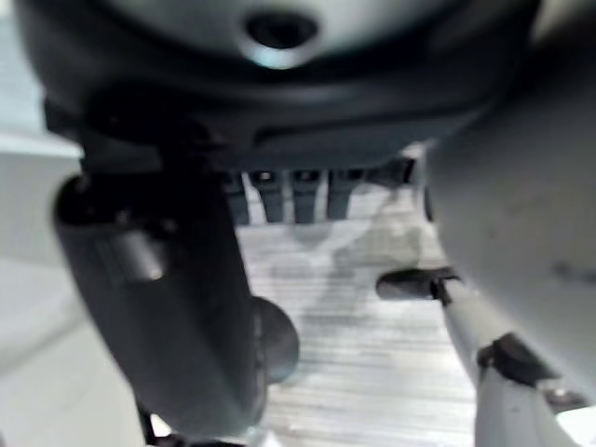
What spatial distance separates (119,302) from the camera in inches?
2.40

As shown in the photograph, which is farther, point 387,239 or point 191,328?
point 387,239

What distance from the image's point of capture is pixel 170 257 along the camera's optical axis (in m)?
0.060

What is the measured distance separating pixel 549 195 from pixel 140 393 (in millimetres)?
150

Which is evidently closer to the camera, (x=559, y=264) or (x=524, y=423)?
(x=559, y=264)

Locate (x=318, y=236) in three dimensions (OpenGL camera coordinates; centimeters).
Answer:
(4.8, -0.7, -64.9)

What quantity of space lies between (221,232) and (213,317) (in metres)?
0.021

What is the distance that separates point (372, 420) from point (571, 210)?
0.789 meters

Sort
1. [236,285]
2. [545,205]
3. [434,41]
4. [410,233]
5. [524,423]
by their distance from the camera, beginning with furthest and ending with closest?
[410,233] > [524,423] > [545,205] > [236,285] > [434,41]

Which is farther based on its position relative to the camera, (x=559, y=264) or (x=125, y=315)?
(x=559, y=264)

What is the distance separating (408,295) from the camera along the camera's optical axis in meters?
0.576

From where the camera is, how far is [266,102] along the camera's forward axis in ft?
0.177

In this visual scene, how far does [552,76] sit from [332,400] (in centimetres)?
80.8

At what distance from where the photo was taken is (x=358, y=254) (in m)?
0.629

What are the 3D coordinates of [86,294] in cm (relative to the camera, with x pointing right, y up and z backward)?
(-4.6, -1.4, -6.2)

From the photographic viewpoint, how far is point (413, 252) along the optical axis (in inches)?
23.24

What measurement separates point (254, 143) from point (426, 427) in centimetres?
84.4

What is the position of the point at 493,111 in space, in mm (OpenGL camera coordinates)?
(80, 49, -114)

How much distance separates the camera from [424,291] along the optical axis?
1.815 feet

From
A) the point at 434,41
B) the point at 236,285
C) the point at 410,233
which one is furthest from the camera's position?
the point at 410,233

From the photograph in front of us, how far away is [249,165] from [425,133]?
0.138ft

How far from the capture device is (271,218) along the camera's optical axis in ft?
0.424

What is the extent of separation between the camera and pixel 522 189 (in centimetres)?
10.9
